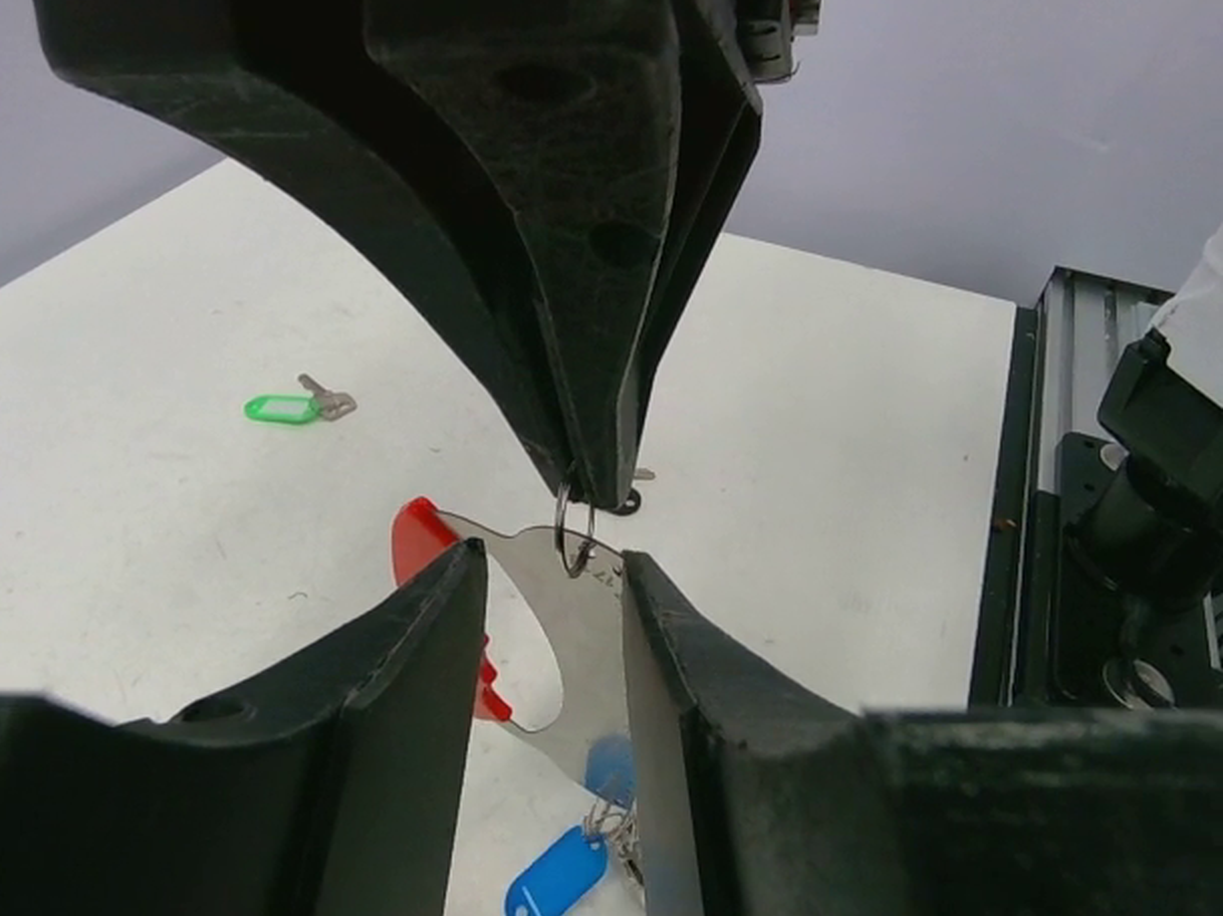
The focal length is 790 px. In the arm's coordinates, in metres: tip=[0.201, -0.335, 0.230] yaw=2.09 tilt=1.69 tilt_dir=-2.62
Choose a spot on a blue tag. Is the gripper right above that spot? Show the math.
Blue tag: pixel (569, 868)
Spot straight below the gripper: (549, 565)
Gap right in the picture ≈ 0.006 m
Gap up in the picture ≈ 0.021 m, ignoring height (the point only appears below the landing spot because of the viewpoint)
Picture right, in the arm's axes = (cos(yaw), sin(yaw)) = (cos(2.09), sin(2.09)) = (-0.496, 0.868)
Picture up, in the arm's axes = (-sin(yaw), cos(yaw)) = (-0.868, -0.496)
Move = gap right × picture right + gap up × picture up = 0.006 × (-0.496, 0.868) + 0.021 × (-0.868, -0.496) = (-0.021, -0.005) m
New position = tip + move = (0.201, -0.335) + (-0.021, -0.005) = (0.180, -0.340) m
Length of the move = √((-0.021)² + (-0.005)²) = 0.022 m
Lined up (within 0.02 m)? 0.022 ≥ 0.02, so no
